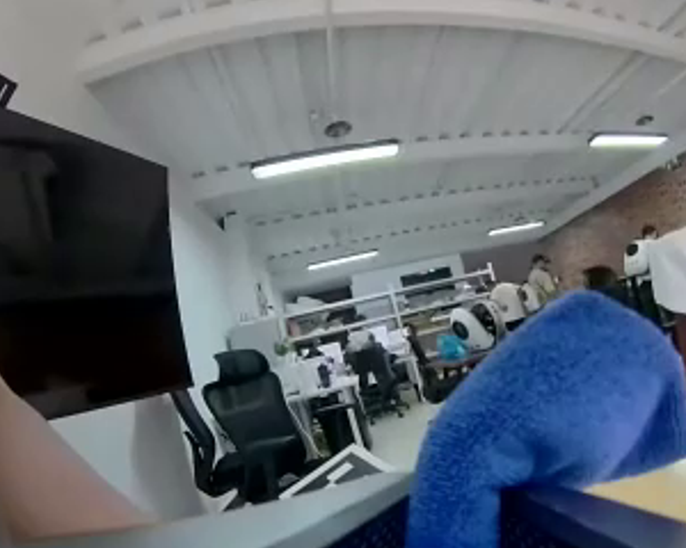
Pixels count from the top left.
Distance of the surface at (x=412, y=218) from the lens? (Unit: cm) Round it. Estimated at 454 centimeters.
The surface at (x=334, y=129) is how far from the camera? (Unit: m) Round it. About 2.41 meters from the camera.
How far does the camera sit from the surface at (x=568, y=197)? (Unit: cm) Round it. 422 centimeters or so.
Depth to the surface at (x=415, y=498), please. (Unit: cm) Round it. Around 8 centimeters.
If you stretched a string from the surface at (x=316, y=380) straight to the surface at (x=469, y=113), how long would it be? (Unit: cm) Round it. About 269 centimeters, straight-line.
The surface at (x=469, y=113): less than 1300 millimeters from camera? no
